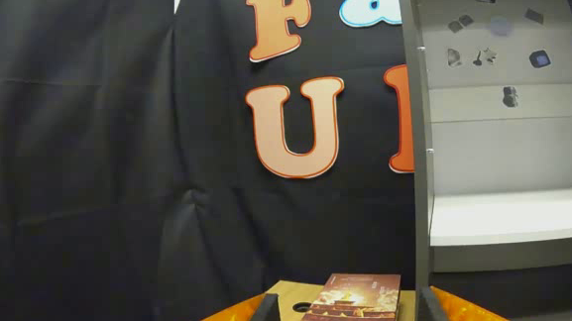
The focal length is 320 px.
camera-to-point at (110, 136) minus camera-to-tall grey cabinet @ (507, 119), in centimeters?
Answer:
31.2 cm.
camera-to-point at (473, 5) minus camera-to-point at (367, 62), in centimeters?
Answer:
-23.9 cm.
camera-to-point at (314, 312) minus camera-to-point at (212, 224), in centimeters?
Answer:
-44.6 cm.
